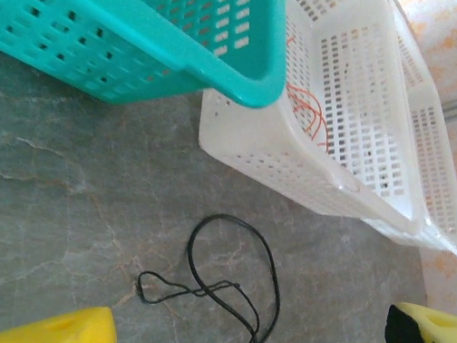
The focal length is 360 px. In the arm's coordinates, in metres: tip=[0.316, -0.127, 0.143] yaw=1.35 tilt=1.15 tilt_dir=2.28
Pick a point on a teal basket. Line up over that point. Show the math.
Teal basket: pixel (208, 30)
Spot straight below the gripper: (33, 326)
Error right in the picture ≈ 0.035 m
Error up in the picture ≈ 0.164 m
Picture right, in the arm's axes = (cos(yaw), sin(yaw)) = (cos(1.35), sin(1.35)) = (0.219, 0.976)
Picture up, in the arm's axes = (-sin(yaw), cos(yaw)) = (-0.976, 0.219)
Move = error right × picture right + error up × picture up = 0.035 × (0.219, 0.976) + 0.164 × (-0.976, 0.219) = (-0.152, 0.070) m
New position = tip + move = (0.316, -0.127) + (-0.152, 0.070) = (0.164, -0.057) m
Length of the move = √((-0.152)² + 0.070²) = 0.167 m
Lined up already (within 0.02 m)? 0.167 ≥ 0.02, so no
